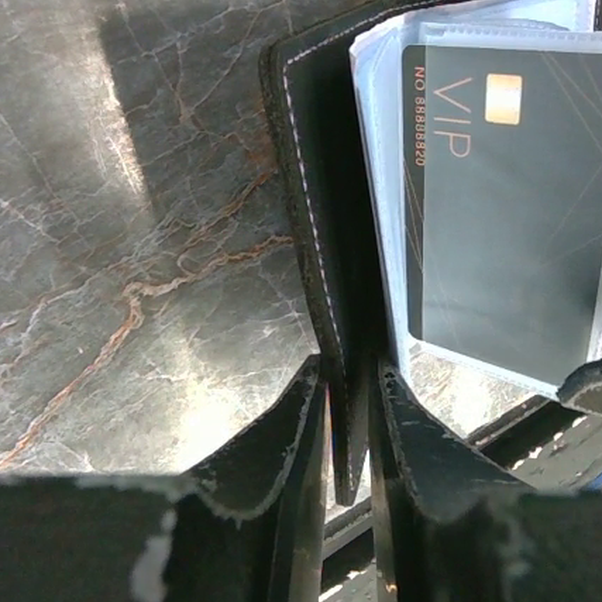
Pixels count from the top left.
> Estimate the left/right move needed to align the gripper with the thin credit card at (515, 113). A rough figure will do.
right 4 cm
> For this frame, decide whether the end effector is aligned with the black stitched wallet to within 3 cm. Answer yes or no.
no
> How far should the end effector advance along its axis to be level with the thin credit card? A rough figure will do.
3 cm
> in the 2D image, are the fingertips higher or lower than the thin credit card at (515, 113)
lower
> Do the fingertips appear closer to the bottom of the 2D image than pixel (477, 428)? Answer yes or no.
no
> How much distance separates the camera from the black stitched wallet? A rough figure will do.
13 cm
